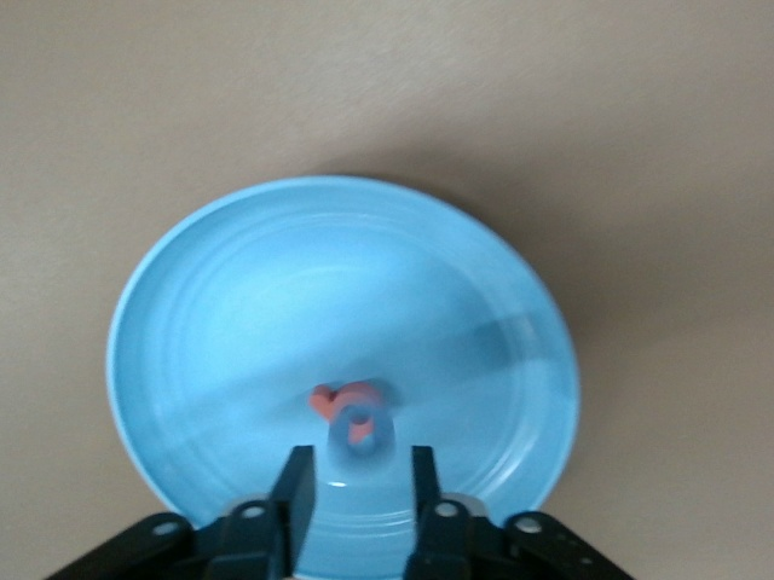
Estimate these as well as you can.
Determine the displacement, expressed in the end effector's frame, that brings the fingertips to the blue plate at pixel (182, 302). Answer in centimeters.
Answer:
It's 7.9 centimetres left, 5.6 centimetres up and 4.1 centimetres forward.
